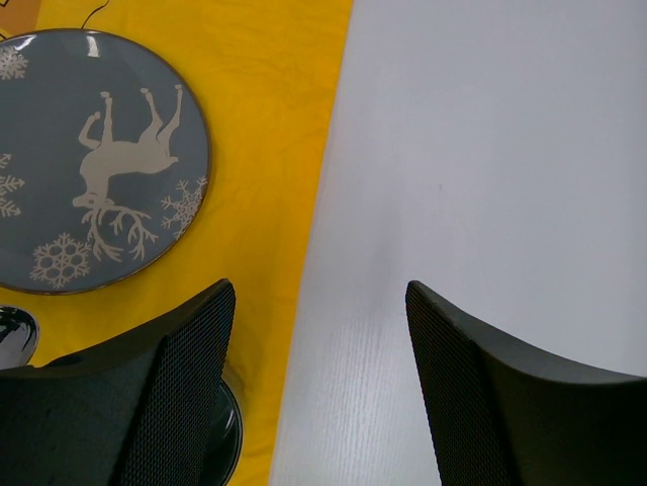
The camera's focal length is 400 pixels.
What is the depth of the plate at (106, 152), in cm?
32.7
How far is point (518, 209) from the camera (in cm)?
36.7
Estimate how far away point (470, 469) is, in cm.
8.5
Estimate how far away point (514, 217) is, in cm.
36.5
